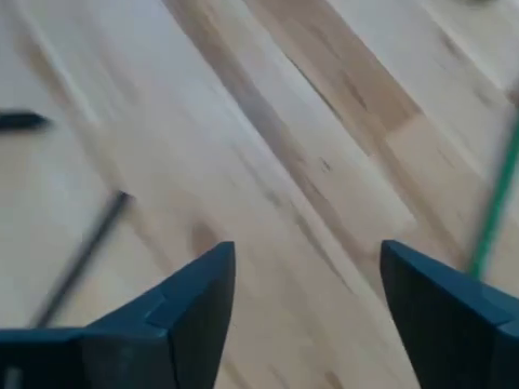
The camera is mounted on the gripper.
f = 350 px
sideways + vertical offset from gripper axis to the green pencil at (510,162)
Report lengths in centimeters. 12.3 centimeters to the right, then 0.3 centimeters up
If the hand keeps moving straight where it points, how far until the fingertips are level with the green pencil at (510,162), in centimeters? 9.7 centimeters
